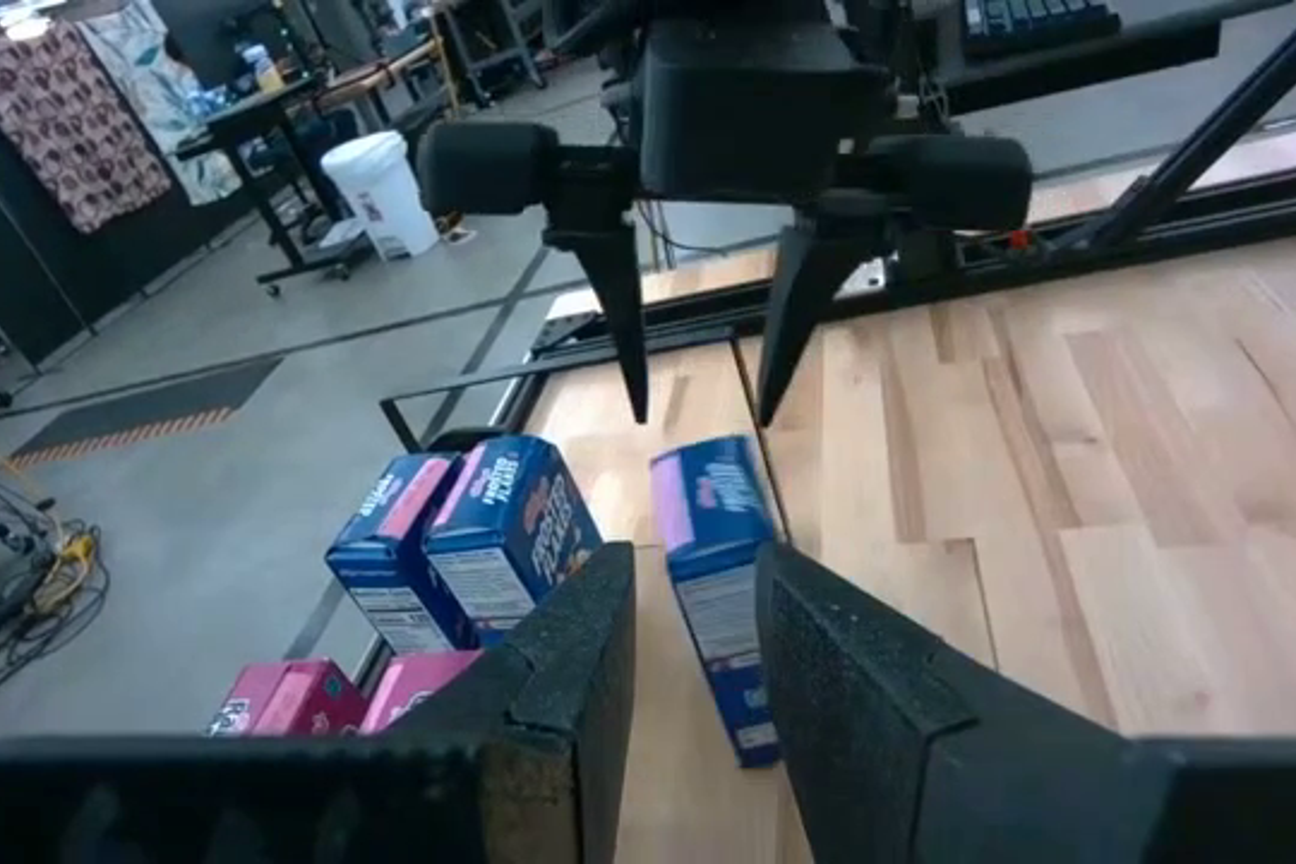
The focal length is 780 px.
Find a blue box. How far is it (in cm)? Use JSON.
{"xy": [718, 577], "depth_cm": 27.0}
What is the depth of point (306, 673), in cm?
28.7
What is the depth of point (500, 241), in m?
4.088
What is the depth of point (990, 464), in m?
0.495
